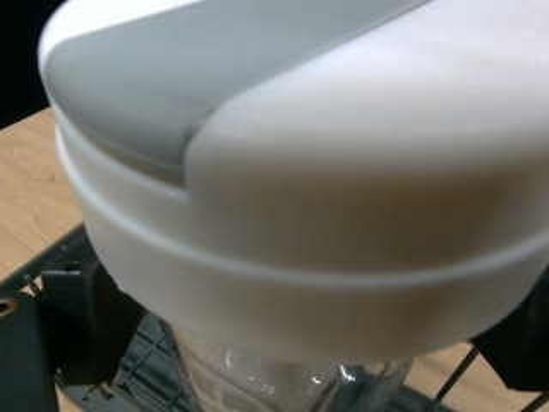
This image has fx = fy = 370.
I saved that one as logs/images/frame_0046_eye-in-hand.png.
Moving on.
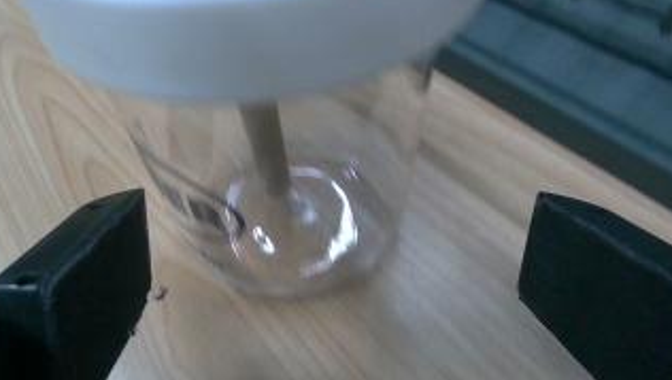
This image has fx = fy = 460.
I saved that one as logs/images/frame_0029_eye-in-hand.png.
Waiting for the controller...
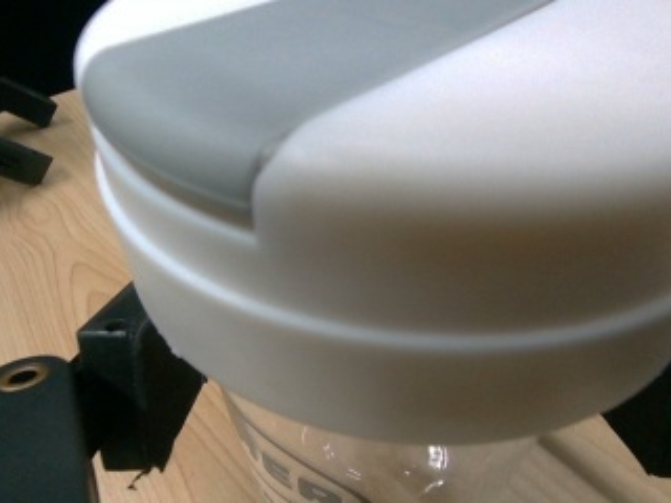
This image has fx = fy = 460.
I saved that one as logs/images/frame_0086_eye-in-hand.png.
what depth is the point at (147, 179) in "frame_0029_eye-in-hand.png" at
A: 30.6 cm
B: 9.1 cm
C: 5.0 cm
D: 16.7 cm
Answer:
D
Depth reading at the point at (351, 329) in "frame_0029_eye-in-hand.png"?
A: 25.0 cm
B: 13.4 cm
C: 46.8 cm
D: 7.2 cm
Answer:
B
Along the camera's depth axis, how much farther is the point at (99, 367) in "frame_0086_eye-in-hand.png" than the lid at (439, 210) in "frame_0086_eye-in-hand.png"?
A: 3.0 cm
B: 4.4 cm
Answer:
A
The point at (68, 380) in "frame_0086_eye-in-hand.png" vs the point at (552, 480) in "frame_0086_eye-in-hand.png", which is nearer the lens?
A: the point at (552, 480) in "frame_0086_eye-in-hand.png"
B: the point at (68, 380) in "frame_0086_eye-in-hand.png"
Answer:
B
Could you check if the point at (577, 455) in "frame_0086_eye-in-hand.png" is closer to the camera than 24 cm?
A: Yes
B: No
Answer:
A
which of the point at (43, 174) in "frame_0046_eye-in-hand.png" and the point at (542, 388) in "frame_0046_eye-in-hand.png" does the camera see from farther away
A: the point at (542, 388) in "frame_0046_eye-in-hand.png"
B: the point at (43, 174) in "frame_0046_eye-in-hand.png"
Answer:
B
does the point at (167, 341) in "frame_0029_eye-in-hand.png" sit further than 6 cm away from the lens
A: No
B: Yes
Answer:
B
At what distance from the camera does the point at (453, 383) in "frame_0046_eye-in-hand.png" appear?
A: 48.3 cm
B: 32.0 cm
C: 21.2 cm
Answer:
C
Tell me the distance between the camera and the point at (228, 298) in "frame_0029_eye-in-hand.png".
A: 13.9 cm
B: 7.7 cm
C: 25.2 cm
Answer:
A
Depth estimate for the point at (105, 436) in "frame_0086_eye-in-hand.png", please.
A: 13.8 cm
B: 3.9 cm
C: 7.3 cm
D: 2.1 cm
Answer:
C
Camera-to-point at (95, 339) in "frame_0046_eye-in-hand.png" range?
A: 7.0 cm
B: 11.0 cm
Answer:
A
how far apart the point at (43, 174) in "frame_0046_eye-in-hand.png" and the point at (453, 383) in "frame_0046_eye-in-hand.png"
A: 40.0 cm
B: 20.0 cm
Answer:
A
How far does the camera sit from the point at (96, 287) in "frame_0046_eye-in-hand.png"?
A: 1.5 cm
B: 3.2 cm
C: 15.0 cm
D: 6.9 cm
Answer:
D
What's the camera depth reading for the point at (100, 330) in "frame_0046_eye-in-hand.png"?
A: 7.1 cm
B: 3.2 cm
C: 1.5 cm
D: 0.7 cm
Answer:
A
